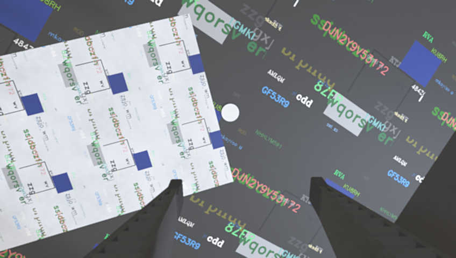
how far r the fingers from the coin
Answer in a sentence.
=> It measures 19.6 centimeters.
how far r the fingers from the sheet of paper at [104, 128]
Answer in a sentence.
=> It measures 23.3 centimeters.
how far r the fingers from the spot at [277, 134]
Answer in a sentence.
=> It measures 21.2 centimeters.
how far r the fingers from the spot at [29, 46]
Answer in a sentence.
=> It measures 29.5 centimeters.
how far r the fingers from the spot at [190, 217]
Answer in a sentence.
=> It measures 22.6 centimeters.
